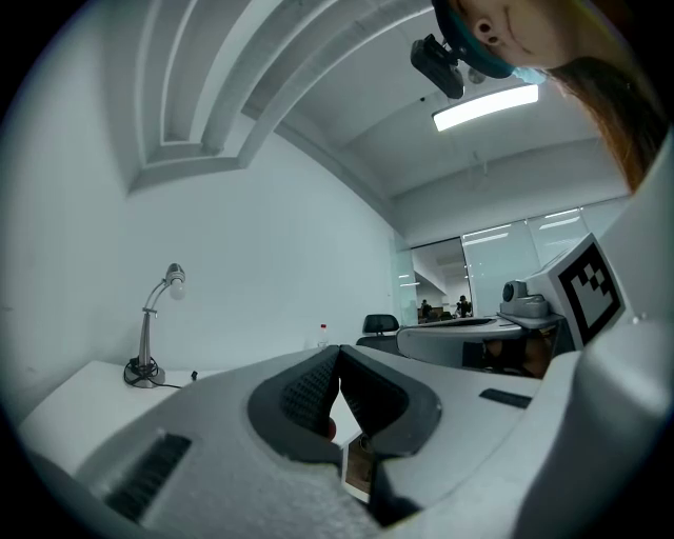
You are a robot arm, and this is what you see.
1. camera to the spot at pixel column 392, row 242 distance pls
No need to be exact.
I'd say 230 cm.
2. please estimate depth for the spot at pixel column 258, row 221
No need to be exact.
That's 84 cm.
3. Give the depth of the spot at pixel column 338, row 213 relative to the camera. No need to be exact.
Around 142 cm.
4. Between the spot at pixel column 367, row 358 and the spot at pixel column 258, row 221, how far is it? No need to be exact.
Around 95 cm.
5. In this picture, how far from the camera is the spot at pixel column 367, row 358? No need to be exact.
8 cm or so.
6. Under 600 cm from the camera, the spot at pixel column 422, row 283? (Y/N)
Y.
